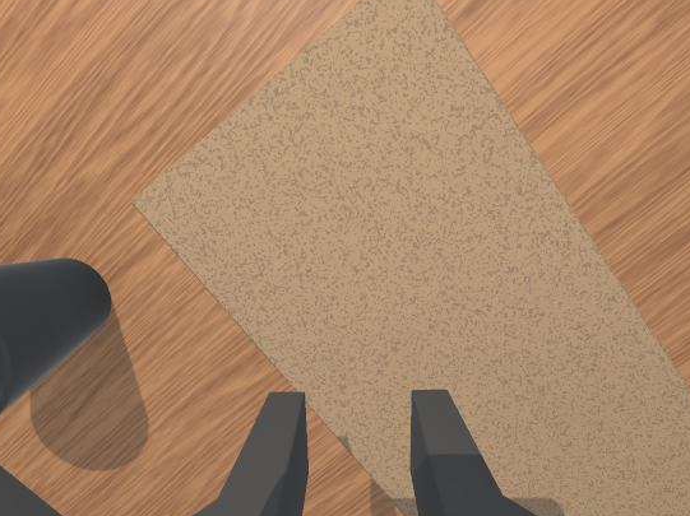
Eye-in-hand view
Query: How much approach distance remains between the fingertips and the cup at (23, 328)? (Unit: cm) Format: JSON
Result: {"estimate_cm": 6.9}
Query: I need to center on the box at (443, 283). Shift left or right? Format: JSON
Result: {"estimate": "right"}
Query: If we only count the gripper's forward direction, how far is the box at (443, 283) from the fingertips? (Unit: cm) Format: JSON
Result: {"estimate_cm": 3.9}
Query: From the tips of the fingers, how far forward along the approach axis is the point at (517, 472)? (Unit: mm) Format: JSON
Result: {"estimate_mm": 38}
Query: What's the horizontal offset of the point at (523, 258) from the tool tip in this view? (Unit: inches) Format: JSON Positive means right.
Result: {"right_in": 2.1}
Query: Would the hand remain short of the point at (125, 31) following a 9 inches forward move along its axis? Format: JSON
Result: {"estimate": false}
